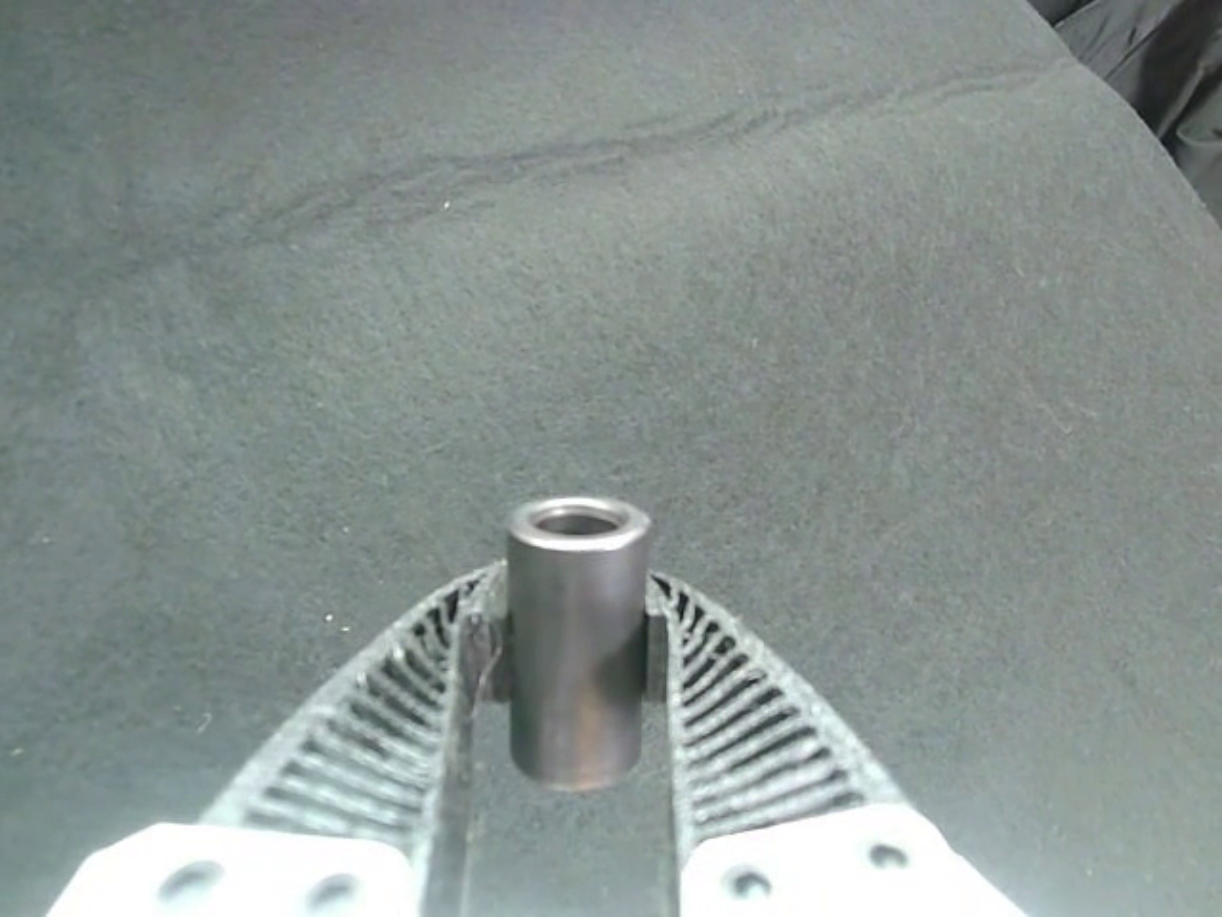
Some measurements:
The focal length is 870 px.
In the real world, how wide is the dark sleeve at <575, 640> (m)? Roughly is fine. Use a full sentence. To fit around the dark sleeve at <575, 640>, the fingers should spread 0.02 m.
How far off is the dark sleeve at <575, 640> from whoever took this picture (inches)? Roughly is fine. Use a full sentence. The dark sleeve at <575, 640> lies at roughly 5 in from the camera.
